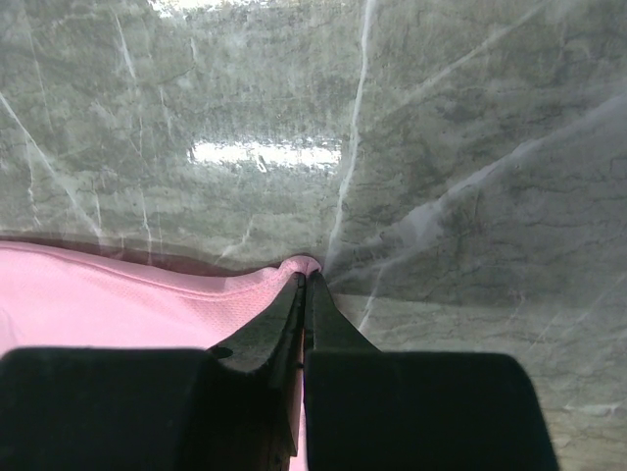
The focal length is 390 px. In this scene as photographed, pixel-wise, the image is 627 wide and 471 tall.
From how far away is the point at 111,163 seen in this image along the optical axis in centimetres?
14.7

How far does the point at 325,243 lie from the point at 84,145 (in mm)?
99

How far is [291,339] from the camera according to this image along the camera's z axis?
8.8 centimetres

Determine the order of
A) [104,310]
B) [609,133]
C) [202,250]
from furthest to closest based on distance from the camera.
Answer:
[104,310] > [202,250] > [609,133]

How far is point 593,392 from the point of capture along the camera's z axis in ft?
0.467

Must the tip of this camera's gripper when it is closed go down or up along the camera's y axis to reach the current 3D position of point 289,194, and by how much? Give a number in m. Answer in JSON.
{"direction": "up", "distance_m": 0.032}

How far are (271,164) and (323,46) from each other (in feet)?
0.133

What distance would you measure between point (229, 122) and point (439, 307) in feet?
0.319

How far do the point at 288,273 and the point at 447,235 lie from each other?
0.061m

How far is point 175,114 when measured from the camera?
4.99 inches

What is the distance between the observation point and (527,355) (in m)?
0.141

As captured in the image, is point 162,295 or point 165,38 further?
point 162,295

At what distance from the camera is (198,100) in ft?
0.399

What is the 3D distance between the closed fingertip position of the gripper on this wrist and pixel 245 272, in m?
0.028

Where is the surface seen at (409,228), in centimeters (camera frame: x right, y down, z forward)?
(2.9, -0.2, 12.6)

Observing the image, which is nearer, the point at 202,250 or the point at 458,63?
the point at 458,63

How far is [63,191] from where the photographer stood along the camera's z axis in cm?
16.4

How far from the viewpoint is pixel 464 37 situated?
9.2 centimetres

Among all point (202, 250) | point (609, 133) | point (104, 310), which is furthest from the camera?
point (104, 310)

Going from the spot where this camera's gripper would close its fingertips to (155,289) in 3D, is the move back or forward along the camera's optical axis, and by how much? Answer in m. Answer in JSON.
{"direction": "forward", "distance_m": 0.024}

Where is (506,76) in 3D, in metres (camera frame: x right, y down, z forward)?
(0.046, -0.039, 0.094)

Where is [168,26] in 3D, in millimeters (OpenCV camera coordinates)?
(-45, -60, 111)

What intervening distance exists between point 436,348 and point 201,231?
0.104 meters

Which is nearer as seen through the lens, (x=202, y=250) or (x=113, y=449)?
(x=113, y=449)

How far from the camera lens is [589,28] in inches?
3.33

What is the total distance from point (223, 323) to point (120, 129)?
0.301 ft

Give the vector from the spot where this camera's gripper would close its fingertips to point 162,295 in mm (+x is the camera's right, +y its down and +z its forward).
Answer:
(-67, 10, 26)
